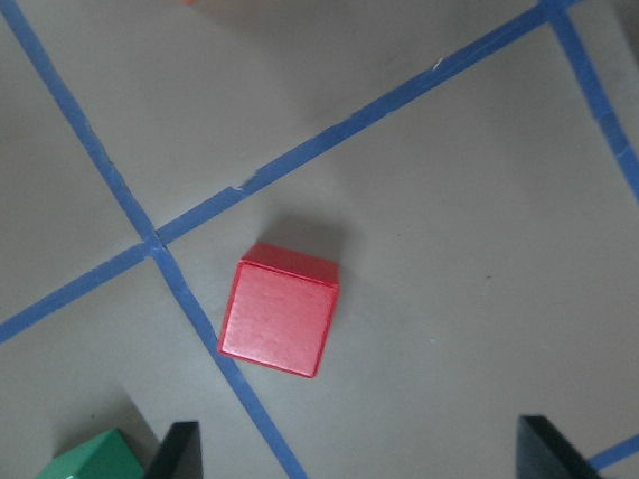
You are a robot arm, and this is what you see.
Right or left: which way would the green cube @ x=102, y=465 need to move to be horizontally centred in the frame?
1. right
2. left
1
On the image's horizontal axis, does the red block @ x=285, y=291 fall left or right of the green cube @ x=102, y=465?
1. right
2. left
1
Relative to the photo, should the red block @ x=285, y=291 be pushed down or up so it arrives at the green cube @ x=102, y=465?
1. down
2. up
1
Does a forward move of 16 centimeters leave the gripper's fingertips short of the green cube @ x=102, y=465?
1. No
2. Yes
1
